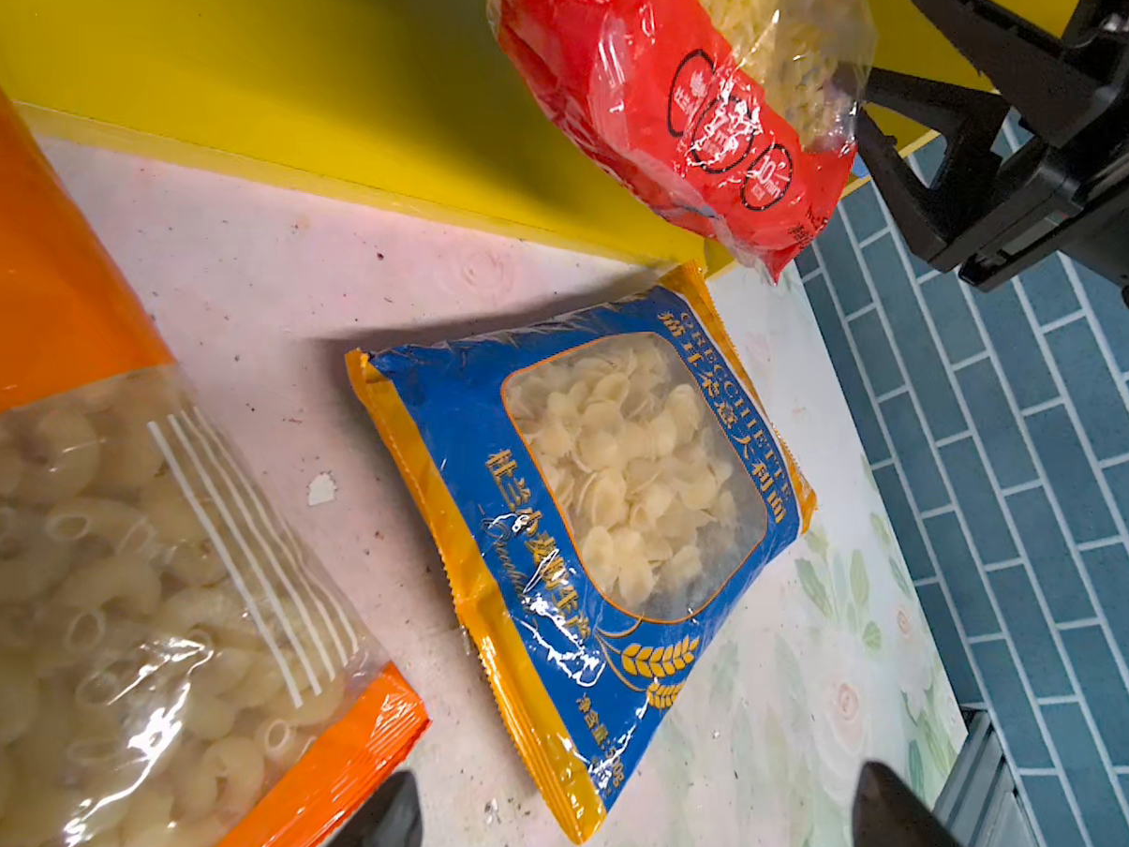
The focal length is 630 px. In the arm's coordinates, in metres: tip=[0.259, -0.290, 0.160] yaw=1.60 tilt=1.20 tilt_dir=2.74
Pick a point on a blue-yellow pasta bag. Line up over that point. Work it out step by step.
Blue-yellow pasta bag: at (598, 468)
Spot straight below the gripper: (265, 819)
Error right in the image ~ 0.090 m
Error up in the image ~ 0.121 m
Image right, in the arm's axes = (cos(yaw), sin(yaw)) = (cos(1.60), sin(1.60)) = (-0.029, 1.000)
Image up, in the arm's axes = (-sin(yaw), cos(yaw)) = (-1.000, -0.029)
Move = error right * image right + error up * image up = 0.090 * (-0.029, 1.000) + 0.121 * (-1.000, -0.029) = (-0.124, 0.086) m
Target = tip + move = (0.259, -0.290) + (-0.124, 0.086) = (0.135, -0.204) m
Distance to move = sqrt((-0.124)**2 + 0.086**2) = 0.151 m
Already lined up (within 0.02 m)? 0.151 >= 0.02, so no
